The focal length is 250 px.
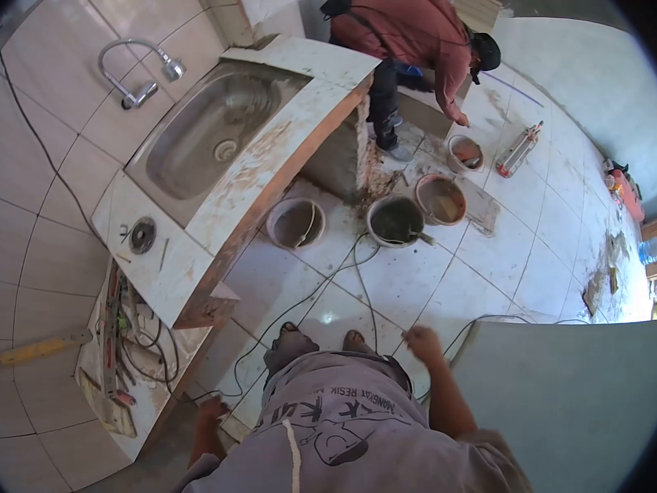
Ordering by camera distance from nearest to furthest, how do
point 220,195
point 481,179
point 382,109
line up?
point 220,195 → point 382,109 → point 481,179

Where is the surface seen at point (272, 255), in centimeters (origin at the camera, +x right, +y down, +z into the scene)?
(-31.6, 4.8, 140.9)

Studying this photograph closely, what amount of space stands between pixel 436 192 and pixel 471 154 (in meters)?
0.462

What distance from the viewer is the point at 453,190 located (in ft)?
3.981

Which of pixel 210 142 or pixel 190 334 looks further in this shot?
pixel 210 142

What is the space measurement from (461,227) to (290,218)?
0.998 metres

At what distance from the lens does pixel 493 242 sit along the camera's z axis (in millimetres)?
1322

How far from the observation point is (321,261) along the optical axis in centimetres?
136.7

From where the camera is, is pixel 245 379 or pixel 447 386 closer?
pixel 447 386

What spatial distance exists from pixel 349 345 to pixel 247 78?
4.002 feet

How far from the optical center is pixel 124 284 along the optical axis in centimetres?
61.3

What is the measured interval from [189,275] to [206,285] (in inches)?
2.34

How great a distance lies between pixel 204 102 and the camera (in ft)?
2.274

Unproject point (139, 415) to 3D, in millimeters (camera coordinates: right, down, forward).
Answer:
(-661, 605, 554)

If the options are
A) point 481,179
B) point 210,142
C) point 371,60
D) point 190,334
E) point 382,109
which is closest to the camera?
point 371,60

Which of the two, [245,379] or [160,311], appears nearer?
[160,311]

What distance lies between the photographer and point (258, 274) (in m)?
1.392

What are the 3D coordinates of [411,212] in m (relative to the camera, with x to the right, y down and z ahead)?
(0.405, -0.165, 1.175)

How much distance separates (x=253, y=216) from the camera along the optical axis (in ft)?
1.695

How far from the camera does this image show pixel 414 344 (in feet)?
1.683

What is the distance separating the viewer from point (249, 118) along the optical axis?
2.314ft

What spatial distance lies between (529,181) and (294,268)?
182.9cm

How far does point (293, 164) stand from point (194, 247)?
0.906 ft
